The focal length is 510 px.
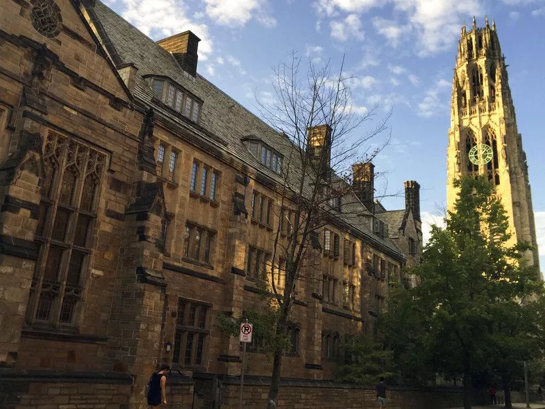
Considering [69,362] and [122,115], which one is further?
[122,115]

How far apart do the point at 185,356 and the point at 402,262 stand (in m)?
27.0

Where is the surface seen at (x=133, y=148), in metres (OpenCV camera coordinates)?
(-4.90, -1.98, 17.80)

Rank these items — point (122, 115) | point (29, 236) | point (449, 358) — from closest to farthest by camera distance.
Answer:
point (29, 236) < point (122, 115) < point (449, 358)

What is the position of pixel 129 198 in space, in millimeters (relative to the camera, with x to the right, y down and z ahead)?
(-4894, -221, 17266)

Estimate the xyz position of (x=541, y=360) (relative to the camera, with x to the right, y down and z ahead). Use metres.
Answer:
(26.15, 15.14, 49.22)

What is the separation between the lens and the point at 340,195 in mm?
17250

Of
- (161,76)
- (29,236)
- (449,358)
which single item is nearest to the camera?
(29,236)

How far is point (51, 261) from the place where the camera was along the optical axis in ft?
48.2

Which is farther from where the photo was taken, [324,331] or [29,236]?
[324,331]

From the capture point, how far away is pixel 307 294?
90.1 feet

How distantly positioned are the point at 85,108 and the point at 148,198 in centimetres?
351

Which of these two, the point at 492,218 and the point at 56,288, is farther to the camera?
the point at 492,218

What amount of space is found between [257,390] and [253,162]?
11.4 metres

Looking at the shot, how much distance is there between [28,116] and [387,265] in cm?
3061

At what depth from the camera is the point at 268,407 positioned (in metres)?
15.3

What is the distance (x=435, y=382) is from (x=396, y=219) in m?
15.2

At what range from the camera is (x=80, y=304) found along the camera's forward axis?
15258mm

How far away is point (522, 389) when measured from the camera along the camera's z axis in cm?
4700

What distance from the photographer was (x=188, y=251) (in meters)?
20.1

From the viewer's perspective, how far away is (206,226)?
69.3 feet

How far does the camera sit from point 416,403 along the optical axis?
94.2 feet

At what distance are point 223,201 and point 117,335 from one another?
26.6 feet
